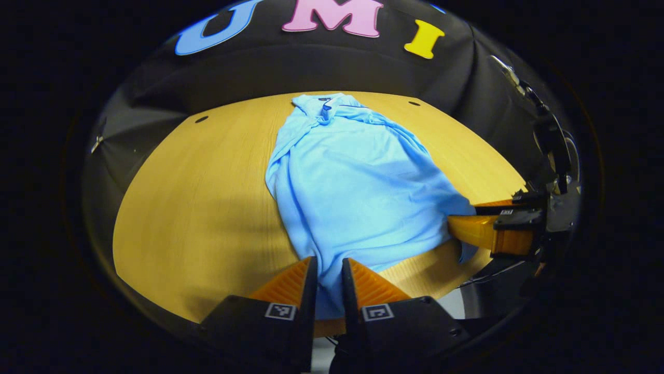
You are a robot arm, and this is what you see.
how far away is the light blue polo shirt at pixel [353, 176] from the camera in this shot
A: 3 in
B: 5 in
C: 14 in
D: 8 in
D
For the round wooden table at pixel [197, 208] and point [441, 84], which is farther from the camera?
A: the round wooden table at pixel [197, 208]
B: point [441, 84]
B
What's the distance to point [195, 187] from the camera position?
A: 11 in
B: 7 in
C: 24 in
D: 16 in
B
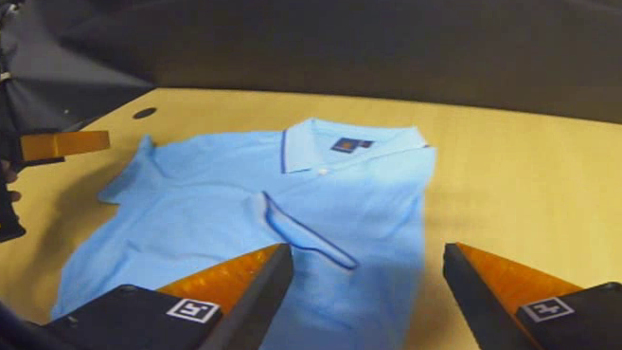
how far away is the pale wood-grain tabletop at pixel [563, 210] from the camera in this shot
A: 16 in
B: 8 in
B
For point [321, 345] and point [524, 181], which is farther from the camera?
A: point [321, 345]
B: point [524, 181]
B
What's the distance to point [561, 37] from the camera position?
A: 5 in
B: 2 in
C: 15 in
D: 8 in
D
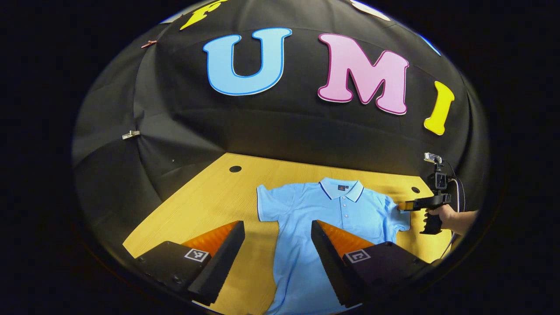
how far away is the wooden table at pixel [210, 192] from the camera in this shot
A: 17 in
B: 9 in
A
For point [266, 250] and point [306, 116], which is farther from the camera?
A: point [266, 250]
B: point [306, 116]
B
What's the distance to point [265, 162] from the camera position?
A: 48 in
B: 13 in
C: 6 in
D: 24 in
D
